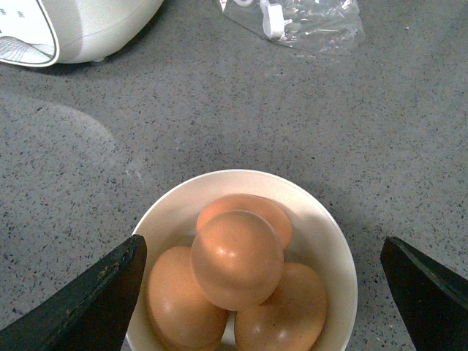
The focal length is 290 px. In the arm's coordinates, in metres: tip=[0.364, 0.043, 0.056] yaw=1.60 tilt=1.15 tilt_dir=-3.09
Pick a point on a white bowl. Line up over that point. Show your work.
White bowl: at (319, 246)
Spot straight below the gripper: (255, 258)
Error right in the image ≈ 0.038 m
Error up in the image ≈ 0.025 m
Image right, in the arm's axes = (cos(yaw), sin(yaw)) = (cos(1.60), sin(1.60)) = (-0.029, 1.000)
Image up, in the arm's axes = (-sin(yaw), cos(yaw)) = (-1.000, -0.029)
Move = error right * image right + error up * image up = 0.038 * (-0.029, 1.000) + 0.025 * (-1.000, -0.029) = (-0.026, 0.037) m
Target = tip + move = (0.364, 0.043) + (-0.026, 0.037) = (0.338, 0.080) m
Length of the move = sqrt((-0.026)^2 + 0.037^2) = 0.045 m
Lined up before moving (within 0.02 m)? 0.045 >= 0.02, so no
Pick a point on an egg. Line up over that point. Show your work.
Egg: at (288, 321)
Spot straight below the gripper: (255, 258)
Error right in the image ≈ 0.017 m
Error up in the image ≈ -0.014 m
Image right, in the arm's axes = (cos(yaw), sin(yaw)) = (cos(1.60), sin(1.60)) = (-0.029, 1.000)
Image up, in the arm's axes = (-sin(yaw), cos(yaw)) = (-1.000, -0.029)
Move = error right * image right + error up * image up = 0.017 * (-0.029, 1.000) + (-0.014) * (-1.000, -0.029) = (0.014, 0.017) m
Target = tip + move = (0.364, 0.043) + (0.014, 0.017) = (0.378, 0.060) m
Length of the move = sqrt(0.014^2 + 0.017^2) = 0.022 m
Lined up before moving (within 0.02 m)? 0.022 >= 0.02, so no
